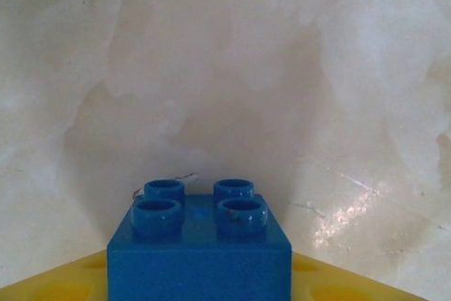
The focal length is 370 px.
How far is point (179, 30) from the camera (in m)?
0.09
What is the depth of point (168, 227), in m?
0.07
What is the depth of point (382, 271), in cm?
9.7
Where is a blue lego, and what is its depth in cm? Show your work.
Location: (200, 262)
Edges: (107, 266), (290, 266)
Span in the image = 290 - 107 = 183 px
Real span ≈ 3.2 cm
Distance = focal length · real span / span in the image = 370 · 3.2 / 183 = 6.5 cm
